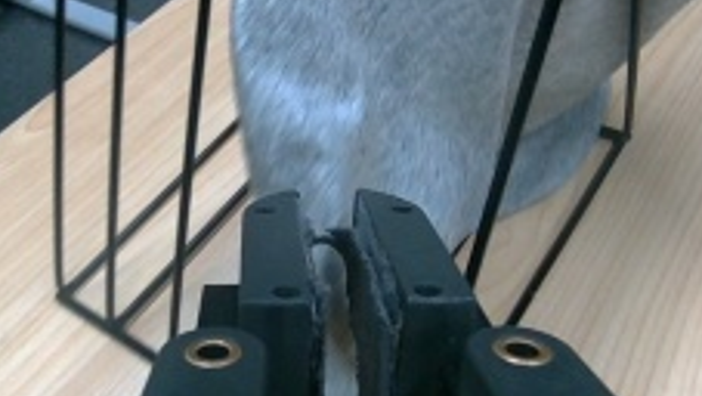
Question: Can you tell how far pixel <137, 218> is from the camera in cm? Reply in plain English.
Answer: Pixel <137, 218> has a depth from the camera of 30.7 centimetres.

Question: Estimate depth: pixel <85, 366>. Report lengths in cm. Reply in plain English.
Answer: The camera sees pixel <85, 366> at a depth of 25.4 centimetres.

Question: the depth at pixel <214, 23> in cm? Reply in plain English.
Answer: As far as I can tell, pixel <214, 23> is 41.4 centimetres from the camera.

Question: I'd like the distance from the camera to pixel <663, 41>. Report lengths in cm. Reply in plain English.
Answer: Relative to the camera, pixel <663, 41> sits at a depth of 36.2 centimetres.

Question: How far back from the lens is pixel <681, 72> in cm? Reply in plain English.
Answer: The photo places pixel <681, 72> at a depth of 34.5 centimetres.

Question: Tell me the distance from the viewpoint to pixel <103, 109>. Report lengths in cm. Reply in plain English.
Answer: The z-distance from the camera to pixel <103, 109> is 36.1 centimetres.

